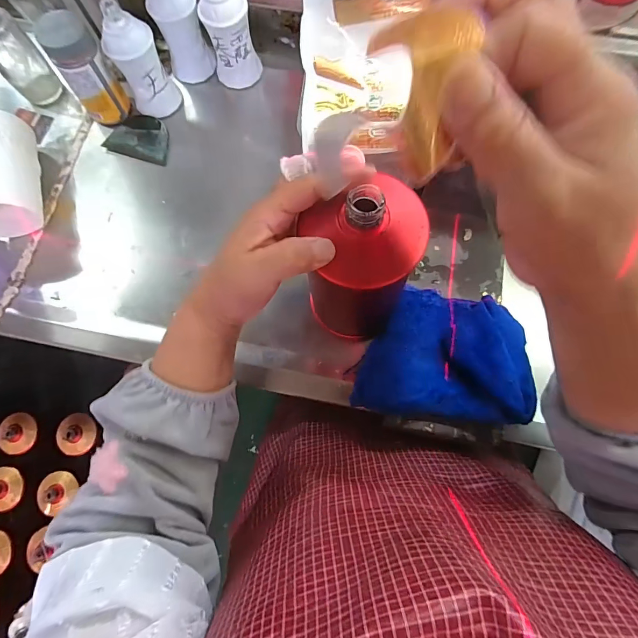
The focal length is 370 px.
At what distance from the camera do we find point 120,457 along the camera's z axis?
0.867 ft

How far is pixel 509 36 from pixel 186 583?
1.108 ft

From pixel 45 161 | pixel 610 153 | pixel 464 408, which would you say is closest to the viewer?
pixel 610 153

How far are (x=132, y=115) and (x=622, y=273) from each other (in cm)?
55.7

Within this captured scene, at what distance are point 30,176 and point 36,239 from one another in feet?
0.236

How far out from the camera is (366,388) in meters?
0.369

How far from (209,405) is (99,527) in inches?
4.54

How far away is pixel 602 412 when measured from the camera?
21.9cm

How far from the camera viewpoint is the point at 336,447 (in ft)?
1.218

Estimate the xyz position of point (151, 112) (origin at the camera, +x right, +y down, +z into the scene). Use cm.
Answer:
(-21.3, -26.3, 47.6)

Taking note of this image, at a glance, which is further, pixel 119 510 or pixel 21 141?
pixel 21 141

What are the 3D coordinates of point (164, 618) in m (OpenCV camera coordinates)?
(-0.086, 0.168, 0.211)

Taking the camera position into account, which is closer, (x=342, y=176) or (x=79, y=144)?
(x=342, y=176)

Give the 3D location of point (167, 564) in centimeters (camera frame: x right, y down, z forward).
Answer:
(-10.2, 16.6, 25.3)

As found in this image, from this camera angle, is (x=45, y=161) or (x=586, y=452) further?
(x=45, y=161)

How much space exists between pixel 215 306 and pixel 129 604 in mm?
185

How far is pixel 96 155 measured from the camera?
0.469 meters

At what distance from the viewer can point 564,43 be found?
0.393 ft

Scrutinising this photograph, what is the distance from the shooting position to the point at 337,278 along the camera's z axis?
255 mm

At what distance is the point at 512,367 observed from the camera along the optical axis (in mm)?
331

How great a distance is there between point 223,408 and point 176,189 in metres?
0.395

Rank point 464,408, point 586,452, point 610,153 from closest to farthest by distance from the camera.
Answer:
point 610,153
point 586,452
point 464,408

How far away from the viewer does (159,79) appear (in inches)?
17.85
